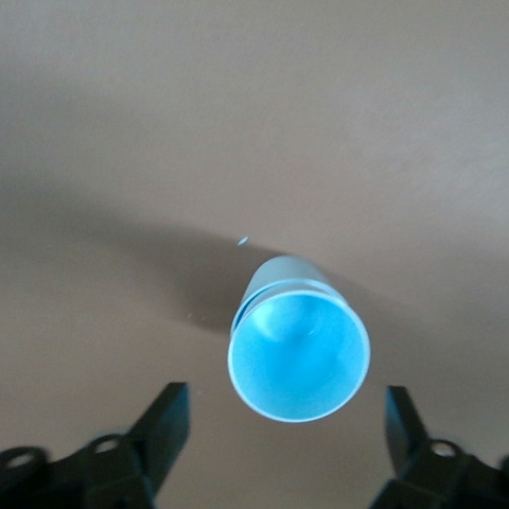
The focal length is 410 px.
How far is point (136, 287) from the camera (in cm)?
31.6
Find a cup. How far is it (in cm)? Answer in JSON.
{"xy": [299, 355], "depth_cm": 30.4}
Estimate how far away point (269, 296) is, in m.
0.223
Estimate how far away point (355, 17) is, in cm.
27.6
